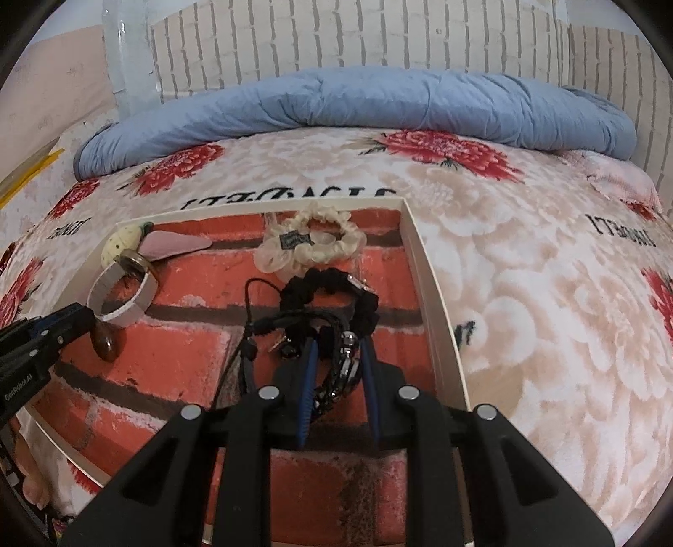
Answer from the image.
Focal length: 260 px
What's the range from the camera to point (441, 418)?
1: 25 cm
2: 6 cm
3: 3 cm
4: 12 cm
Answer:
2
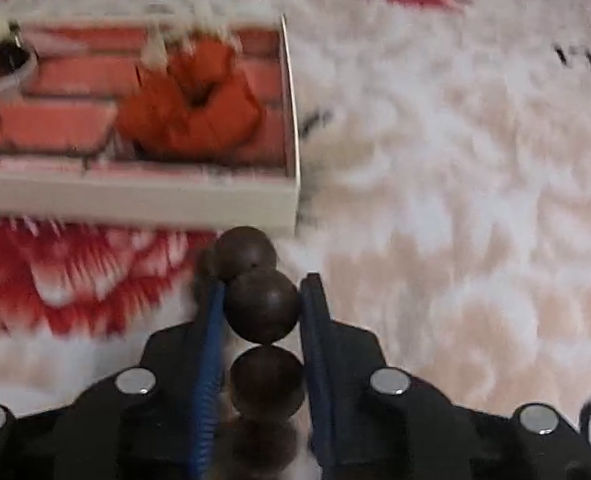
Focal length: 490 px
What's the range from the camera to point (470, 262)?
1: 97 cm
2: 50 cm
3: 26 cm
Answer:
3
